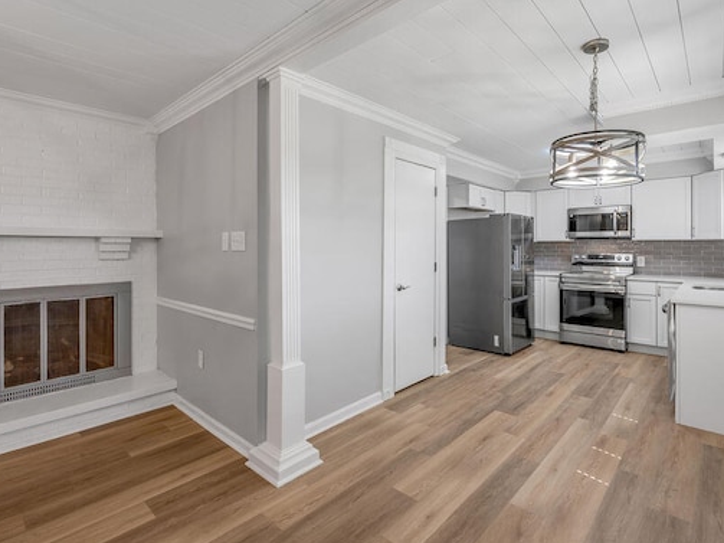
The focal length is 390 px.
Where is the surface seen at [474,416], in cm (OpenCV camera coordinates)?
(86, 110, 290)

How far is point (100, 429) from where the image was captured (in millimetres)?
2982

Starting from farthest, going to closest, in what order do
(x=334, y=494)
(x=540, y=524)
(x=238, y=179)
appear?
(x=238, y=179)
(x=334, y=494)
(x=540, y=524)

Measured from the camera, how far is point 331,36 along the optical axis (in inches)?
73.3

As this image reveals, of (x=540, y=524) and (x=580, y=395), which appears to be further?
(x=580, y=395)

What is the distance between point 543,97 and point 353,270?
1.88 meters

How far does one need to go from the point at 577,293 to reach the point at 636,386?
161 cm

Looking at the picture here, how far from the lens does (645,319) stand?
171 inches

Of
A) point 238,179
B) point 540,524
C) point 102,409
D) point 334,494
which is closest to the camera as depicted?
point 540,524

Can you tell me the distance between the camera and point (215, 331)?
2855 mm

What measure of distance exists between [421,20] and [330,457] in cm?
249

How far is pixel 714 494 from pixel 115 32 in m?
3.87

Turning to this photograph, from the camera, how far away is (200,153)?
2970 millimetres

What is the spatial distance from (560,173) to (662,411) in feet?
6.86

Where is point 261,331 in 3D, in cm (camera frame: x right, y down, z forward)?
(-60, 36, 243)

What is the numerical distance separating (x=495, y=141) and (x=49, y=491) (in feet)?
14.1

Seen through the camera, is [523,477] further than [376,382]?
No

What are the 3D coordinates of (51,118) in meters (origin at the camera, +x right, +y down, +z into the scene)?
(-2.30, -1.14, 3.14)

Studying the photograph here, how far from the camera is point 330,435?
2714 mm

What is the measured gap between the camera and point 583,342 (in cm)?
474

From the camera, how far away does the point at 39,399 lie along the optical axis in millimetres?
3096

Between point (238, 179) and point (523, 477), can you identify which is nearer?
point (523, 477)

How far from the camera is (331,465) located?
2.35 meters
